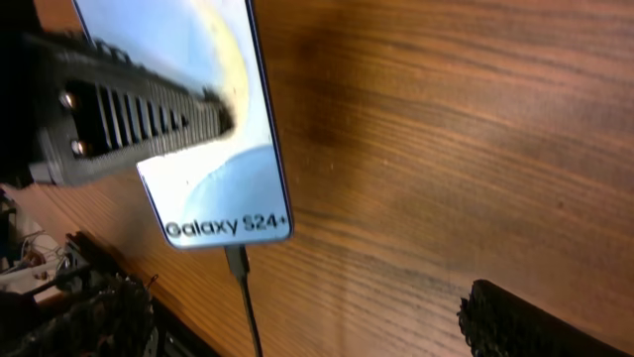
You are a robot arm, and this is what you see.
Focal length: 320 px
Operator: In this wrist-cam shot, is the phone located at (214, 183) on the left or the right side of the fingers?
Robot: Left.
